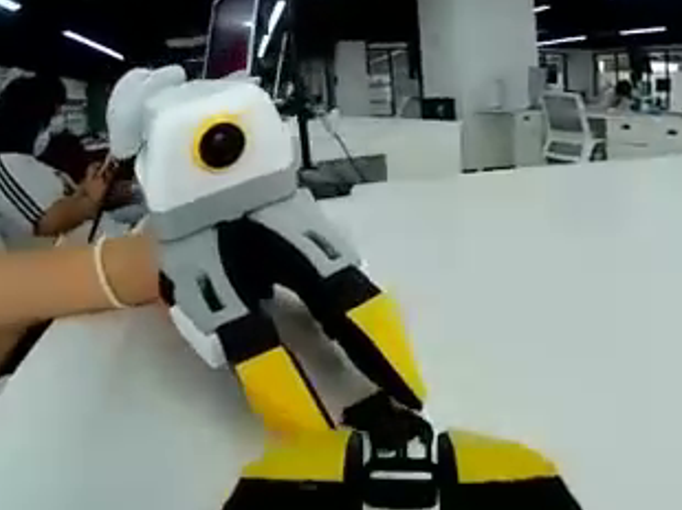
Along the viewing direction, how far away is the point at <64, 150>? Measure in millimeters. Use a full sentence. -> The point at <64, 150> has a depth from the camera of 1369 mm.
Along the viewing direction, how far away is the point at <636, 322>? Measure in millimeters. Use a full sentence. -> The point at <636, 322> has a depth from the camera of 230 mm.
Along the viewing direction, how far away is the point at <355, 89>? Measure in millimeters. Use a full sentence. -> The point at <355, 89> has a depth from the camera of 5812 mm.
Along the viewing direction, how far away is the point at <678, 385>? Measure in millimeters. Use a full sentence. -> The point at <678, 385> has a depth from the camera of 168 mm.
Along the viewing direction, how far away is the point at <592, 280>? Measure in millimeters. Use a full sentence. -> The point at <592, 280> has a depth from the camera of 295 mm.
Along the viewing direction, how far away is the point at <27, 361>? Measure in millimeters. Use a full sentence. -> The point at <27, 361> has a depth from the camera of 247 mm.
